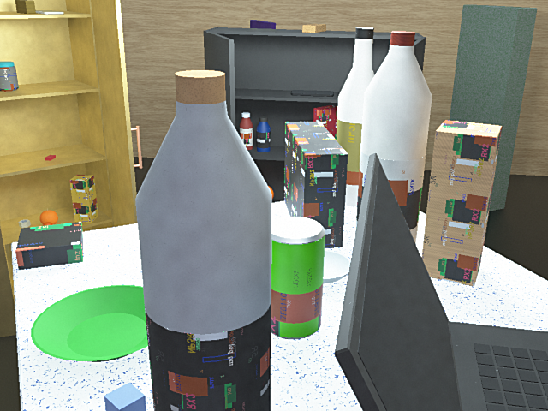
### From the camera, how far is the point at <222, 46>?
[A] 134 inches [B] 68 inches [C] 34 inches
[B]

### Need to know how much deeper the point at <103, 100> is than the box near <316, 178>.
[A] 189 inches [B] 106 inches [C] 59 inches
[C]

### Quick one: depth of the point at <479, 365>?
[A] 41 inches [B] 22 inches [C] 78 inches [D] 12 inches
[B]

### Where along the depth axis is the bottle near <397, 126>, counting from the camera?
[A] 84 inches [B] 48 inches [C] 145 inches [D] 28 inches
[D]

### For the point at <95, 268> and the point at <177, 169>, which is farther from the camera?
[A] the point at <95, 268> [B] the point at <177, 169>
[A]

